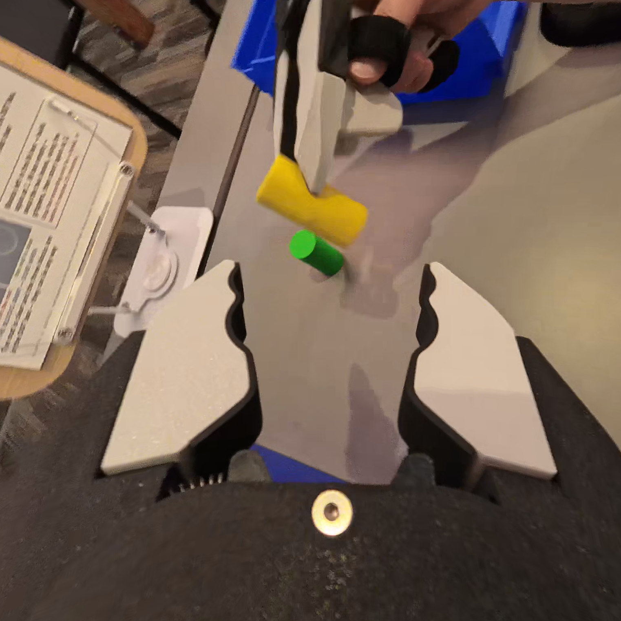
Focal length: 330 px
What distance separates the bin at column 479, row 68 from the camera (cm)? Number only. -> 27.3
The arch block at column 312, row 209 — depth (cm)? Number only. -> 18.3
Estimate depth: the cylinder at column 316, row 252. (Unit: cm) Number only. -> 32.2
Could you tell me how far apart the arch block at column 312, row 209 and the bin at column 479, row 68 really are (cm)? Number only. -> 24.4
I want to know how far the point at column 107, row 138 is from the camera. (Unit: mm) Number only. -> 374
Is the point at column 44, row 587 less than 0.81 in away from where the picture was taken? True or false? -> false
